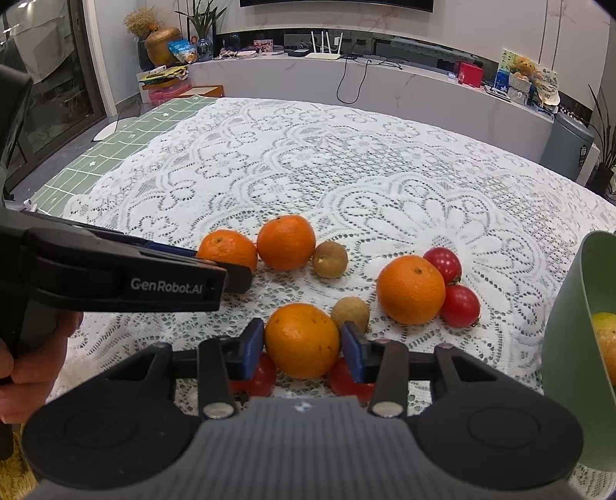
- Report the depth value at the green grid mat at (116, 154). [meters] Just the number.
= 0.399
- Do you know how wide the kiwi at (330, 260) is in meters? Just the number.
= 0.027
